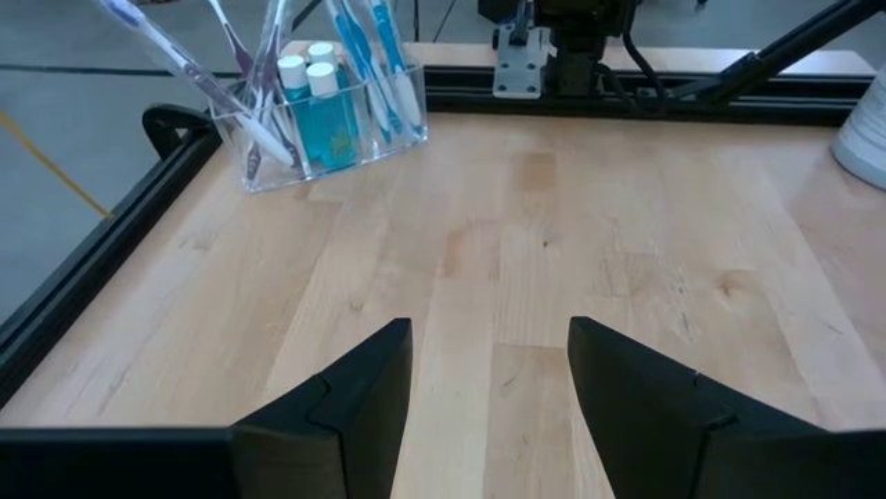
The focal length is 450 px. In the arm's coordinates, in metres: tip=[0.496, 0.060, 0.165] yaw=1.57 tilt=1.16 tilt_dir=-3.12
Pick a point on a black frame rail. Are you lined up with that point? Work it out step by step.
Black frame rail: pixel (112, 237)
Going straight down, the gripper lands: below the image
Offset right in the image ≈ -0.279 m
Offset up in the image ≈ 0.195 m
Image right, in the arm's axes = (cos(yaw), sin(yaw)) = (cos(1.57), sin(1.57)) = (0.001, 1.000)
Image up, in the arm's axes = (-sin(yaw), cos(yaw)) = (-1.000, 0.001)
Move = offset right × image right + offset up × image up = -0.279 × (0.001, 1.000) + 0.195 × (-1.000, 0.001) = (-0.195, -0.279) m
Target = tip + move = (0.496, 0.060) + (-0.195, -0.279) = (0.301, -0.219) m
Length of the move = √((-0.195)² + (-0.279)²) = 0.340 m
Lined up (within 0.02 m)? 0.340 ≥ 0.02, so no
